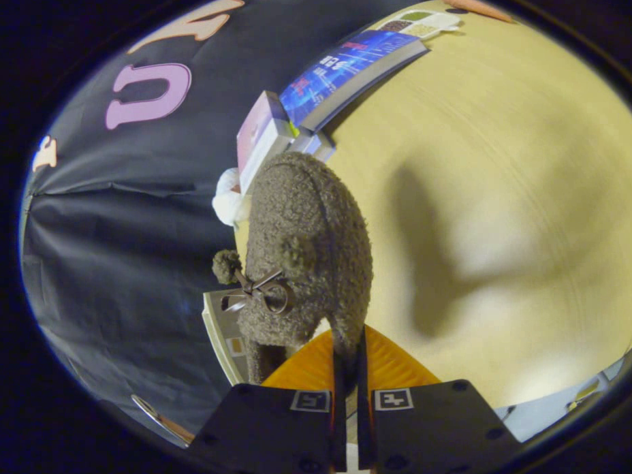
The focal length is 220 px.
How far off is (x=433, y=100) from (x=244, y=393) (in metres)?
0.352

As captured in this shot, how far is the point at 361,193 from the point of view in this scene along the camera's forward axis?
30.1cm

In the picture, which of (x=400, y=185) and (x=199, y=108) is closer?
(x=400, y=185)

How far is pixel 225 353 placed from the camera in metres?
0.308

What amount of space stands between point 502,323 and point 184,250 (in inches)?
36.83

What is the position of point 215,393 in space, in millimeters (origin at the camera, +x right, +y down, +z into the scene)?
(-393, 611, 535)

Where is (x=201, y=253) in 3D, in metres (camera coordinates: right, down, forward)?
(-0.455, 0.068, 0.803)

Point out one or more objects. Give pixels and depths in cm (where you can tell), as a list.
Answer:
- desk [524, 197]: 14.0 cm
- fuzzy brown shoe [305, 252]

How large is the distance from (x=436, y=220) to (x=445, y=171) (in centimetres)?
6.6

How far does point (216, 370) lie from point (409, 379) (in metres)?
0.808

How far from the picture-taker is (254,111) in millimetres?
424

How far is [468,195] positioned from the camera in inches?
7.46

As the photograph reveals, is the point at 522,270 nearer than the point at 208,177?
Yes

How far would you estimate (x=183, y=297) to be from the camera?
677 mm

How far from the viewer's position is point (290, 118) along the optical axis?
32.5cm

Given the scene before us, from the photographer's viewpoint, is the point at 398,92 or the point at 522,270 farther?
the point at 398,92

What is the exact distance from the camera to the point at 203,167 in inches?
30.78

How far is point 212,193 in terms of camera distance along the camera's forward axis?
3.090 ft
